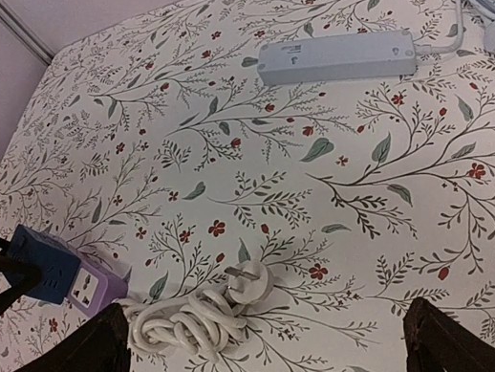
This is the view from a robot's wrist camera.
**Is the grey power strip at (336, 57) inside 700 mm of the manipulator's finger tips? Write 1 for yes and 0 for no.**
1

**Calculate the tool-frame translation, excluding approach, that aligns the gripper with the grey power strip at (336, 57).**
right 77 mm, up 45 mm

